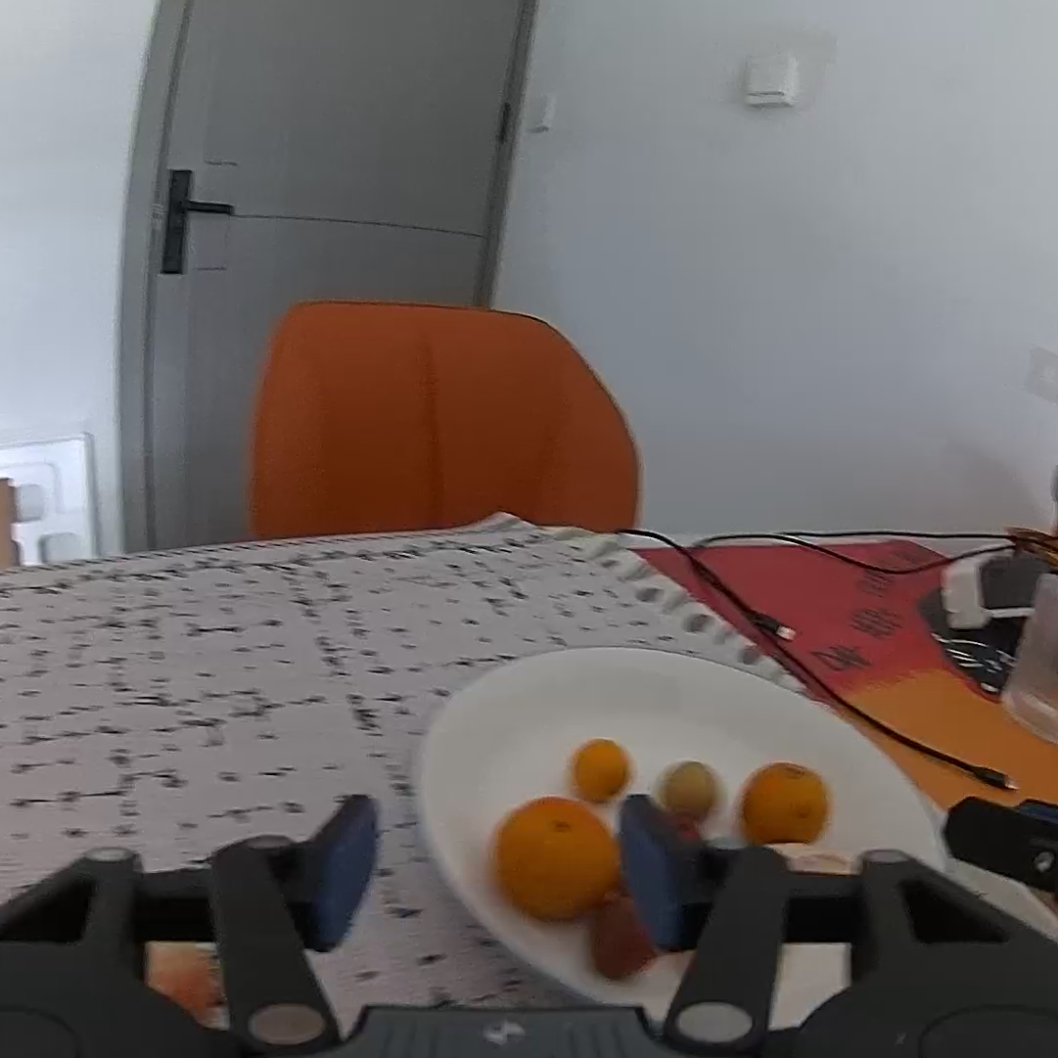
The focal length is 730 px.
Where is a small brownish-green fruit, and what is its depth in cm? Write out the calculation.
Pixel: (691, 786)
Opposite edges: (662, 775), (718, 806)
Span in the image = sqrt((718 - 662)^2 + (806 - 775)^2) = 64 px
Physical span ≈ 2.6 cm
Distance from the camera = focal length * physical span / span in the image = 730 * 2.6 / 64 = 29.7 cm
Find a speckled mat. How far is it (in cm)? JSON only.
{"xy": [20, 690], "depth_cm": 29.6}
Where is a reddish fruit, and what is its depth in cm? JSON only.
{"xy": [181, 979], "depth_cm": 18.2}
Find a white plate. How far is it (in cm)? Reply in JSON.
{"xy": [509, 727], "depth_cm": 29.6}
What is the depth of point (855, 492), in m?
0.89
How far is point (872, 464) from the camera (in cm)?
85.8
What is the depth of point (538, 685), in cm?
31.3
